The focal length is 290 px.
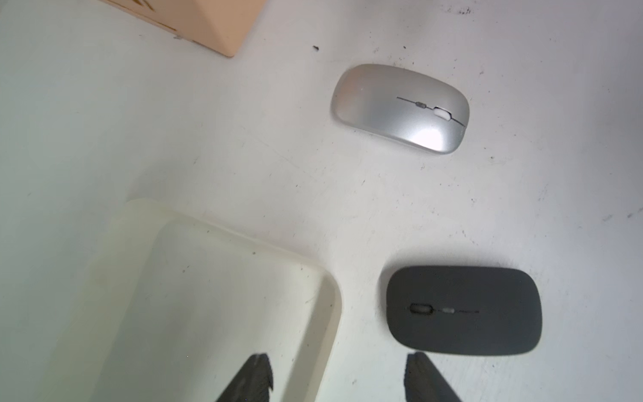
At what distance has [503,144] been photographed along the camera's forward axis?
230mm

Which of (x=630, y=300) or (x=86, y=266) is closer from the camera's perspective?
(x=630, y=300)

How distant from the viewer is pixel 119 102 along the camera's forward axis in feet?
0.953

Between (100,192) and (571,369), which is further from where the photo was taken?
(100,192)

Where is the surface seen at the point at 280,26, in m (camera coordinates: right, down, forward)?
(-0.037, -0.154, 0.276)

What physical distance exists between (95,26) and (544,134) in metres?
0.439

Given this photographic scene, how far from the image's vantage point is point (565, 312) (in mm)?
203

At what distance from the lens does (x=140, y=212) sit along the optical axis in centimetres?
26.6

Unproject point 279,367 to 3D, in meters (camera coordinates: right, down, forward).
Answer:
(-0.032, 0.122, 0.226)

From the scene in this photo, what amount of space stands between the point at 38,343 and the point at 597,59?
0.527 meters

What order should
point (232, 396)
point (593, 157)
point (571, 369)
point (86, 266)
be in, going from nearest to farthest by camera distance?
1. point (232, 396)
2. point (571, 369)
3. point (593, 157)
4. point (86, 266)

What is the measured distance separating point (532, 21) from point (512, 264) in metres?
0.201

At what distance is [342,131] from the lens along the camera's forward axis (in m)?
0.252

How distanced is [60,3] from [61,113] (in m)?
0.121

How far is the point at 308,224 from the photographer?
242 millimetres

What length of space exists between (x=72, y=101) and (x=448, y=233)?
37.2cm

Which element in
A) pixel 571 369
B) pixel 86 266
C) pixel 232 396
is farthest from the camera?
pixel 86 266

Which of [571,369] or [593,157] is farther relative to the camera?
[593,157]

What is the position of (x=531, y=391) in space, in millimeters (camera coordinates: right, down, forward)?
(153, 130, 198)

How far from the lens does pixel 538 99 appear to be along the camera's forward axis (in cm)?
23.2

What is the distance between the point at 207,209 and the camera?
257 mm

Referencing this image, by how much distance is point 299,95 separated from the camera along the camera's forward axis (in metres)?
0.263

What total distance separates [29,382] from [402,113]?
0.375 m
